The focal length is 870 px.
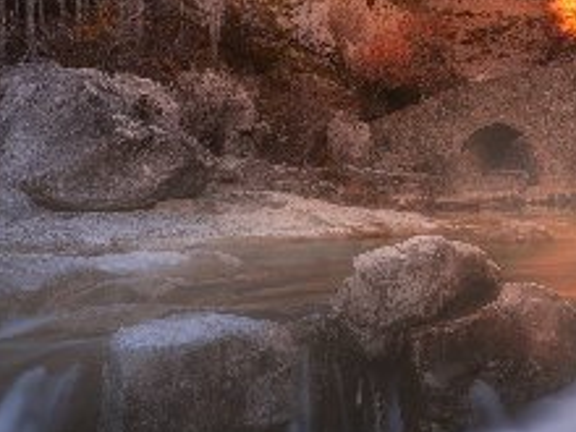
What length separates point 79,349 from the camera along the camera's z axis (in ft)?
23.6

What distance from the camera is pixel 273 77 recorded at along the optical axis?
2576 cm

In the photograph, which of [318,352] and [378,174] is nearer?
[318,352]

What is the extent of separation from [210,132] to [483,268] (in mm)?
13919

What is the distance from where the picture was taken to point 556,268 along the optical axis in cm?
1092

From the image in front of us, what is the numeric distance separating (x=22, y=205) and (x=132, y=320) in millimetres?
6965

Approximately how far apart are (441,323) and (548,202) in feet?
57.0

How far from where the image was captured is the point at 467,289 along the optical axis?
7.13 meters

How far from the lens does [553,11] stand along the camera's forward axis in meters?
38.1

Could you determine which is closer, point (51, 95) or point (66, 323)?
point (66, 323)

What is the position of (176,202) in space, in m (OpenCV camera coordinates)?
(-1.77, -0.22, 15.06)

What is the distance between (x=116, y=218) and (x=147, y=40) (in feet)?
33.7

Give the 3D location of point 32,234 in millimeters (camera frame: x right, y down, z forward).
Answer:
(-3270, 236, 12398)

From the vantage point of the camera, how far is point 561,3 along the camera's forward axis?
38.0 metres

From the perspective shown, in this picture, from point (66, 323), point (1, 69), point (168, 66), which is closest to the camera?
point (66, 323)

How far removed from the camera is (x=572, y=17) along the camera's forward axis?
37.5 m

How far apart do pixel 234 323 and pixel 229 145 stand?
1463 centimetres

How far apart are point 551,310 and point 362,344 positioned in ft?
5.20

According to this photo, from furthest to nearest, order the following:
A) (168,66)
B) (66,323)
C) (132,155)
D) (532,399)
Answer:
(168,66) → (132,155) → (66,323) → (532,399)

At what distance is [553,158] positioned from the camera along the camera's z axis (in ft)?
76.2

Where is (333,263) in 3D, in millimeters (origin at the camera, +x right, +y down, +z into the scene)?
(600, 601, 11240)

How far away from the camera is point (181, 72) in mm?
22049

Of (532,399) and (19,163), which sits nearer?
(532,399)
